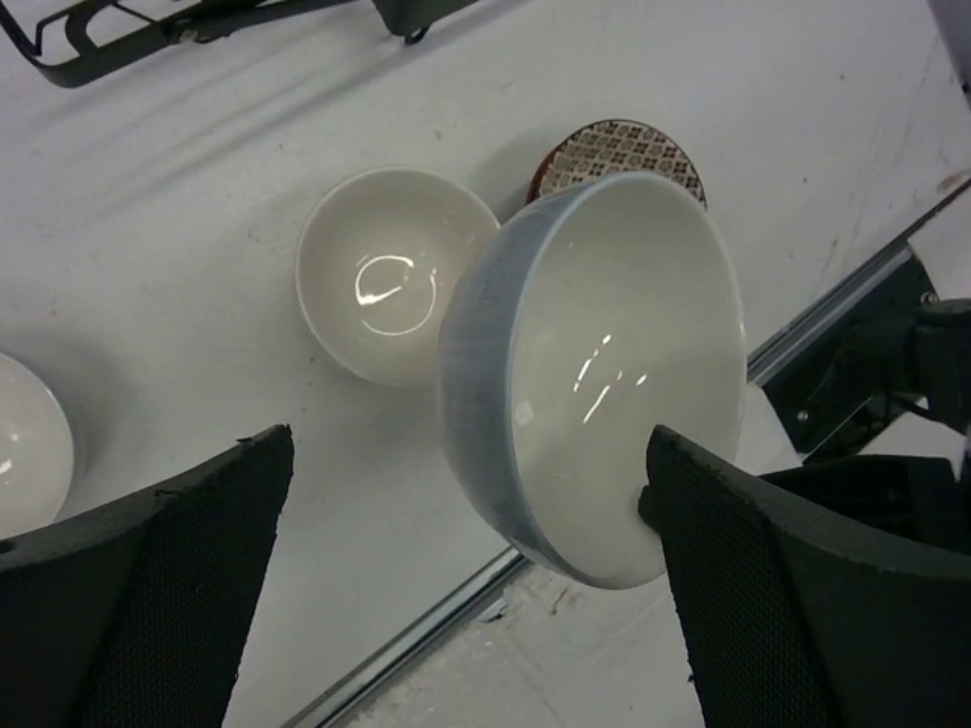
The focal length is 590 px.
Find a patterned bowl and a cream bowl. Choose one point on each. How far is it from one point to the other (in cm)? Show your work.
Patterned bowl: at (624, 147), depth: about 36.9 cm
Cream bowl: at (387, 273), depth: about 38.0 cm
Difference across the image: about 16.9 cm
Depth difference = 38.0 - 36.9 = 1.1 cm
Total distance = sqrt(difference across the image^2 + depth difference^2) = sqrt(16.9^2 + 1.1^2) = 16.9 cm
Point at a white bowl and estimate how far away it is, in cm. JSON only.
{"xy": [23, 442], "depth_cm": 33.4}
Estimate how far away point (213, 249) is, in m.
0.359
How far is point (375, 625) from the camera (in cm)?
40.1
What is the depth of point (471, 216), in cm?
33.1
